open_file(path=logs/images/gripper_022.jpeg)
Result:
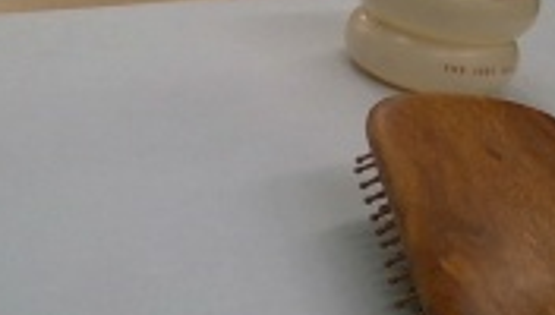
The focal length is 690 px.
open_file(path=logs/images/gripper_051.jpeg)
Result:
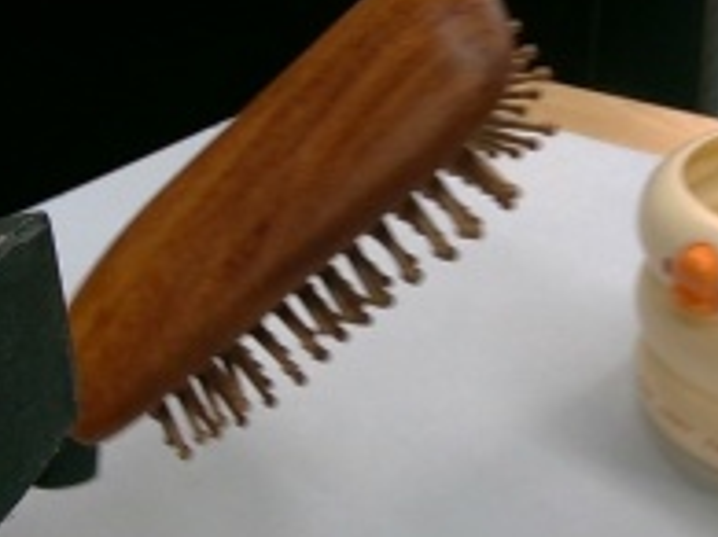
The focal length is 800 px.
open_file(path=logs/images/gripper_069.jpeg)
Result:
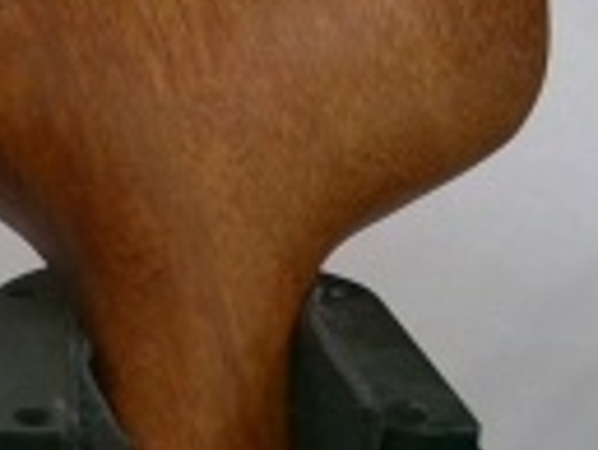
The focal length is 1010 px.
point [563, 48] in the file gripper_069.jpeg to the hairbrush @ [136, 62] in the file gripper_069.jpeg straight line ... 408 mm.
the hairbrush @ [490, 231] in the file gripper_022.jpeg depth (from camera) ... 203 mm.
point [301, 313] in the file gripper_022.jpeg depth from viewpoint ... 223 mm.
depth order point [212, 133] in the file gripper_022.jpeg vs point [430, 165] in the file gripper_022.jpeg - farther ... Point [212, 133] in the file gripper_022.jpeg.
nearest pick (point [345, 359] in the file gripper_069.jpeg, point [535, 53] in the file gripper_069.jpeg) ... Point [345, 359] in the file gripper_069.jpeg.
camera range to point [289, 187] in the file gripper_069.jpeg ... 84 mm.
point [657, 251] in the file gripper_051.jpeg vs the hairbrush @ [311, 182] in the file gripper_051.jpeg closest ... The hairbrush @ [311, 182] in the file gripper_051.jpeg.
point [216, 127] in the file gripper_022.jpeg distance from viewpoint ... 330 mm.
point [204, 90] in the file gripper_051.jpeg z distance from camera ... 1338 mm.
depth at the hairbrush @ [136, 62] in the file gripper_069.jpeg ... 80 mm.
